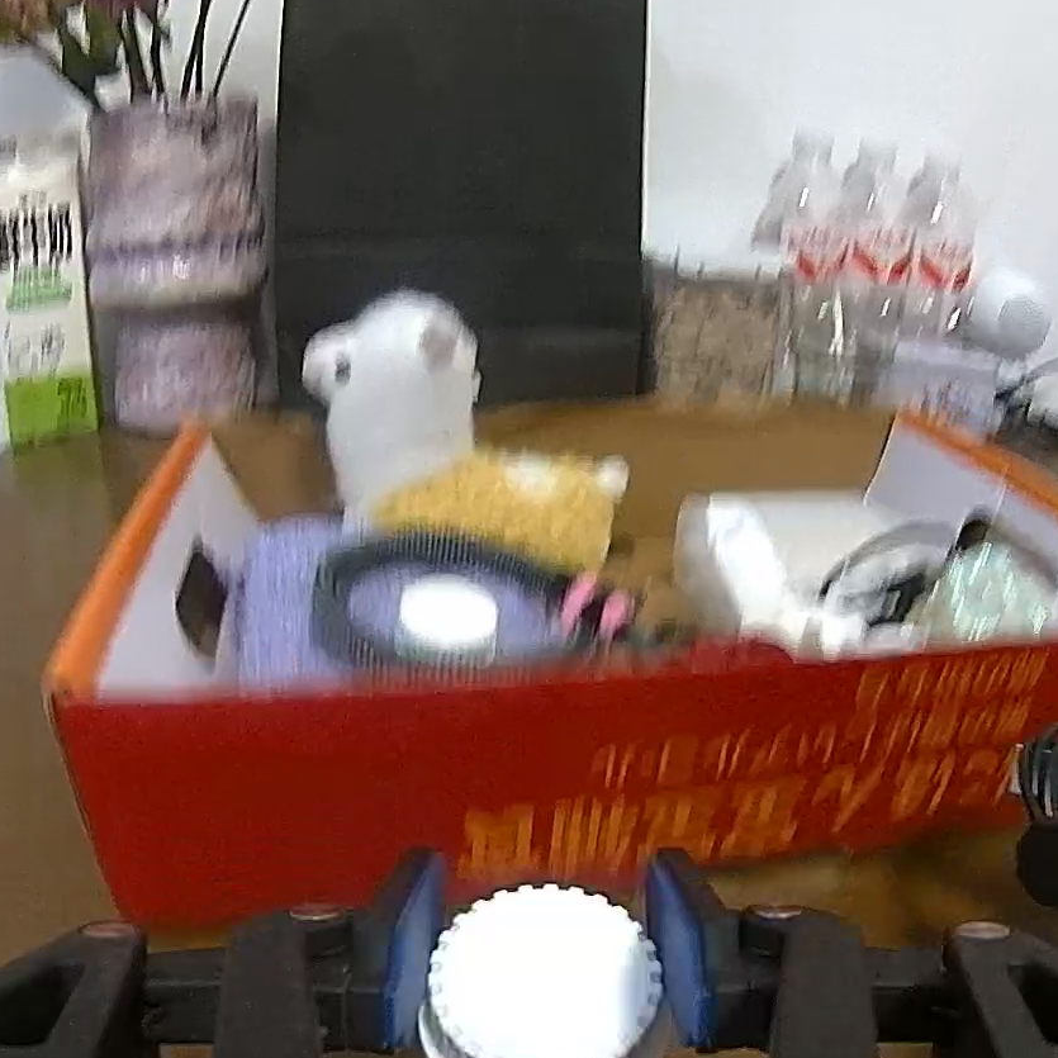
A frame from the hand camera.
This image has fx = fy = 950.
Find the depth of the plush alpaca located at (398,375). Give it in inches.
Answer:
12.9 inches.
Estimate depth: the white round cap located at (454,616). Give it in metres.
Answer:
0.272 metres.
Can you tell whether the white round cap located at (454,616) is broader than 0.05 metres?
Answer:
No.
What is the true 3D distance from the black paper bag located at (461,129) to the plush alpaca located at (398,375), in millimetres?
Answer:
352 millimetres.
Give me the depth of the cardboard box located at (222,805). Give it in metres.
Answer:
0.198 metres.
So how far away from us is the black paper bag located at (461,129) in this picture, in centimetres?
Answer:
57.5 centimetres.
